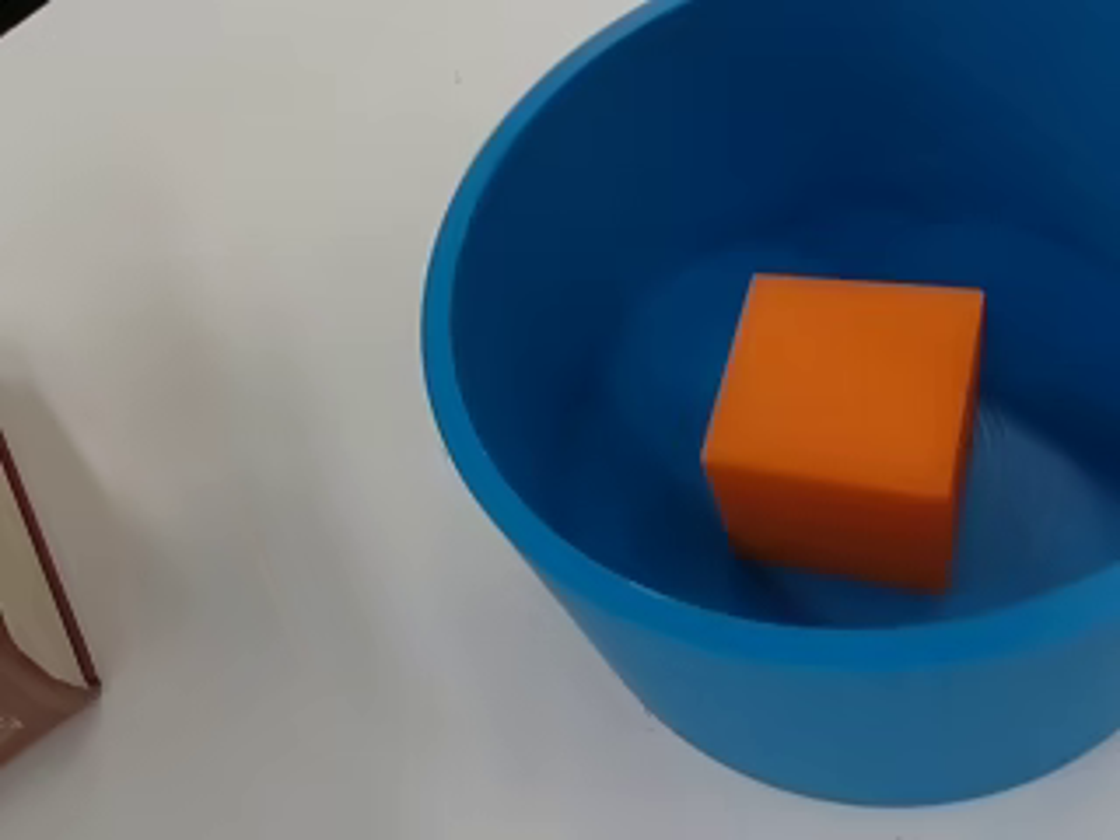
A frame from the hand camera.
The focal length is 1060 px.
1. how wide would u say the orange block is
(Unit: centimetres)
5.4cm
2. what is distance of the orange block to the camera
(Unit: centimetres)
23.0cm
